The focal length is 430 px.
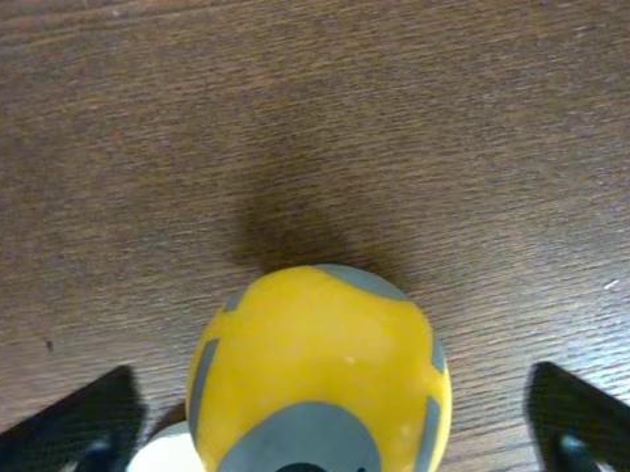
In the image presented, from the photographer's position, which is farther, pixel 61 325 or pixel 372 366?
pixel 61 325

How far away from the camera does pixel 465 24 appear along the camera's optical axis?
0.386ft

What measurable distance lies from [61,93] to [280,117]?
65mm

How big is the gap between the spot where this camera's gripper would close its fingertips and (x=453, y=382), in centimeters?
4.9

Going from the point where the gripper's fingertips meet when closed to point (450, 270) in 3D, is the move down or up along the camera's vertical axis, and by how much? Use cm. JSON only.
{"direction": "up", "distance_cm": 2.4}

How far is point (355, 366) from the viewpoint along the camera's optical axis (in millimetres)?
76

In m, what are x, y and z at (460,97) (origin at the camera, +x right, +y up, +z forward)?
(0.042, 0.040, 0.119)

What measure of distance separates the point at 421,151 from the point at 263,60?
5.2 centimetres

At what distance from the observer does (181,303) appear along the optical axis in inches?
5.14

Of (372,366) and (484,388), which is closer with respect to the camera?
(372,366)

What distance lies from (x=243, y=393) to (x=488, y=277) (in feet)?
0.27

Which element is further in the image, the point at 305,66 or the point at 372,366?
the point at 305,66

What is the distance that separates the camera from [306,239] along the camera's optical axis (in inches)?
4.96

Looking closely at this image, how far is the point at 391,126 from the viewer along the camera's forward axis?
12.2 cm

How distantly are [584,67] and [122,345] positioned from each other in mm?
159

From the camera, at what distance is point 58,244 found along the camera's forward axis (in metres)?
0.13

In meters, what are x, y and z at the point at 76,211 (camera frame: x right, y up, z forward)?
(-0.071, 0.007, 0.131)

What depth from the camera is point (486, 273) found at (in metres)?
0.12

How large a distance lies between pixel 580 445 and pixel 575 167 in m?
0.08

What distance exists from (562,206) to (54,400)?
0.542 feet

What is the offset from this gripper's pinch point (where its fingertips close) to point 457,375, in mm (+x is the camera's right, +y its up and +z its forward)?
(38, -8, 31)

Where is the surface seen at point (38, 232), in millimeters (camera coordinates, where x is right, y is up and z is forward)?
(-83, 1, 132)

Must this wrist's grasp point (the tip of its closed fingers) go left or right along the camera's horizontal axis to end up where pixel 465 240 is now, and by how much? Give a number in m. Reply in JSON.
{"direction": "right", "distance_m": 0.039}

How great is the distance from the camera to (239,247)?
12.8 centimetres

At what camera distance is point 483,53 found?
0.12 meters
